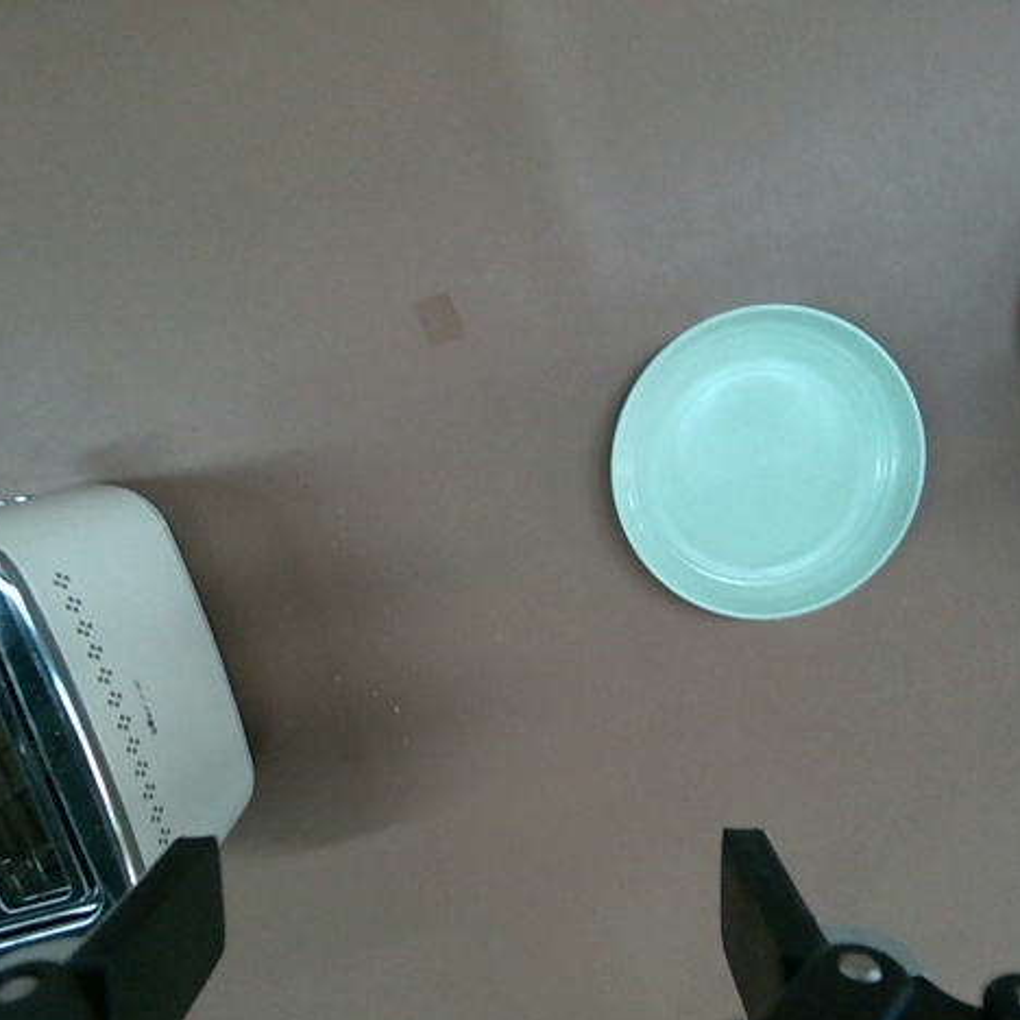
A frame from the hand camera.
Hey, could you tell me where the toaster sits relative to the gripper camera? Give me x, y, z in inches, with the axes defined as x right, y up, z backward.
(-9.2, -1.9, -15.4)
